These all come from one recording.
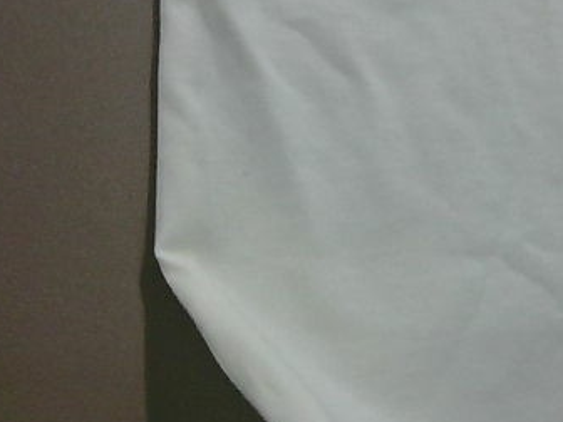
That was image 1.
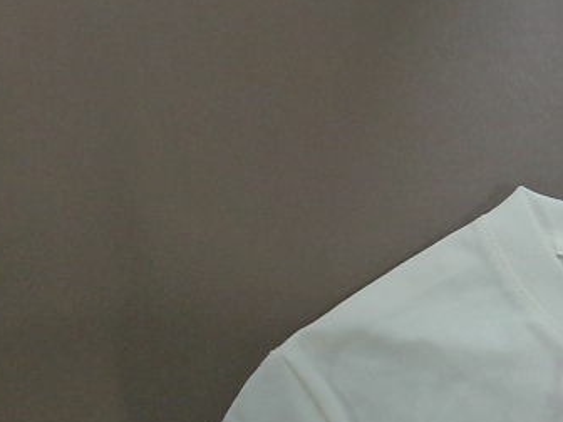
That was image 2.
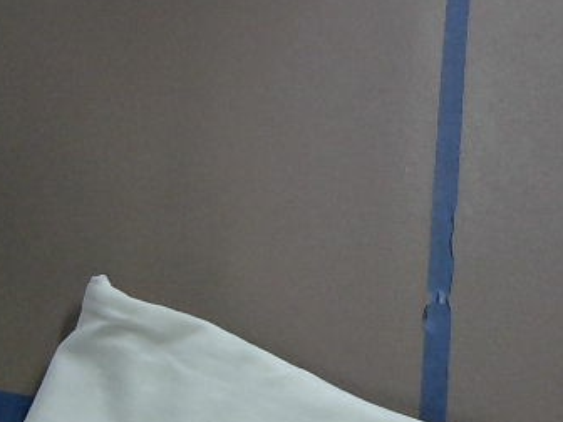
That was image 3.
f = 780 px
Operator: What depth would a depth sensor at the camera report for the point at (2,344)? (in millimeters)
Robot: 264
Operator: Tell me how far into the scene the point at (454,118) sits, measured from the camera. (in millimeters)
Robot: 315
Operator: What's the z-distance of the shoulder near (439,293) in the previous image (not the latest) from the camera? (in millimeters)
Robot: 338
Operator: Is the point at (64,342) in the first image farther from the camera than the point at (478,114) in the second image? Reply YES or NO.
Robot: NO
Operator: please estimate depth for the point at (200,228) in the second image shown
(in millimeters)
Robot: 357
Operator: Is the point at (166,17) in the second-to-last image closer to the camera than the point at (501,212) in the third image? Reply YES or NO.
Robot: NO
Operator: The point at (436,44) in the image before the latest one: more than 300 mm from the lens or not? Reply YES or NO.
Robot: YES
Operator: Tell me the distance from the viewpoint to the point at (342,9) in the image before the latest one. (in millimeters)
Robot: 386
